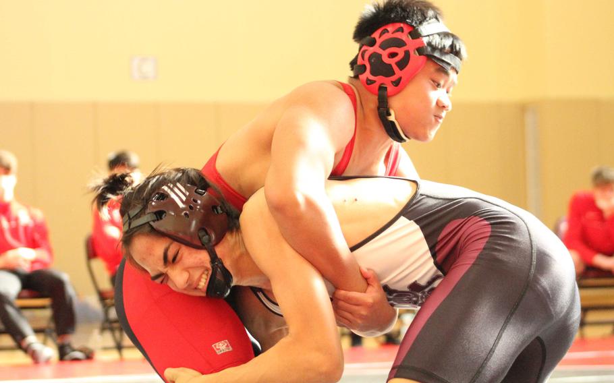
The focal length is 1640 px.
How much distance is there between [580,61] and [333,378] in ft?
53.2

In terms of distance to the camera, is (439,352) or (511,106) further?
(511,106)

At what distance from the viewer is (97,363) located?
1013 centimetres

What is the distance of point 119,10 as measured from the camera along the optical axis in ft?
58.9

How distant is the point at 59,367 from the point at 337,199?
19.5ft

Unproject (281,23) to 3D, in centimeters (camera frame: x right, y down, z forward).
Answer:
(-30, -192, 1880)

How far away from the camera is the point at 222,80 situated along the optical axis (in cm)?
1855

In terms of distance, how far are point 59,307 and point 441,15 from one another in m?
6.94

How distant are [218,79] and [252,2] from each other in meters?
0.97

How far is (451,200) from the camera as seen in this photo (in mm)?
4176

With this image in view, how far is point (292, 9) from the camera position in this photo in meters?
18.9

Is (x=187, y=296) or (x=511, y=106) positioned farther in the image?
(x=511, y=106)

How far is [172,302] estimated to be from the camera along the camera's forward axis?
15.1 feet

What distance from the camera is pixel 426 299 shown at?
14.0ft

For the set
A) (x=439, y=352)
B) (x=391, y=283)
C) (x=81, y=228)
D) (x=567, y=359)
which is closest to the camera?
(x=439, y=352)

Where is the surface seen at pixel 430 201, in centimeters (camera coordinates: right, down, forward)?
(31, 3, 415)

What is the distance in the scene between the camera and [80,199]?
57.1 feet

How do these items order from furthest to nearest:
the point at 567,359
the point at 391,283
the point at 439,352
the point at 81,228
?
the point at 81,228 → the point at 567,359 → the point at 391,283 → the point at 439,352

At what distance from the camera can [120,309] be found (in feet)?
16.1

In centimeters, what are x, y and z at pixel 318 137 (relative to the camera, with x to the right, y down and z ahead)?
(3, -14, 419)

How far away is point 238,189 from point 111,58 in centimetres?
1335

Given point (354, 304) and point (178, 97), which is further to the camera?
point (178, 97)

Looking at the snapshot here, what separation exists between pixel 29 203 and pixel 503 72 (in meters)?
6.17
